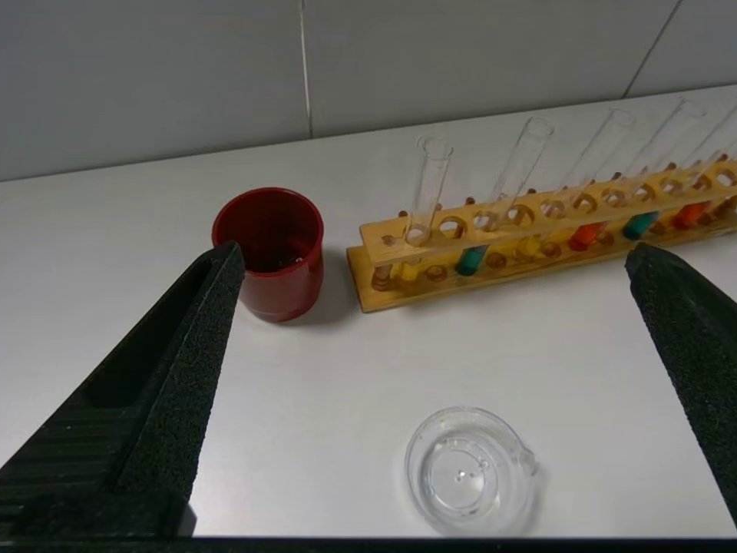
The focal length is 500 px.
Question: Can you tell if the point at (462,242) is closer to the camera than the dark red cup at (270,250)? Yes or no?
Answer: yes

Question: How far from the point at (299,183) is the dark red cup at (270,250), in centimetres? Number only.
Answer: 9.9

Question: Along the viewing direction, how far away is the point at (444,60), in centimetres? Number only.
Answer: 50.0

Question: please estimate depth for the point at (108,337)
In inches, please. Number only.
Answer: 16.8

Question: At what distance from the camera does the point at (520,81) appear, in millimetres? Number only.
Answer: 548

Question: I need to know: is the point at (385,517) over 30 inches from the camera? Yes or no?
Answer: no

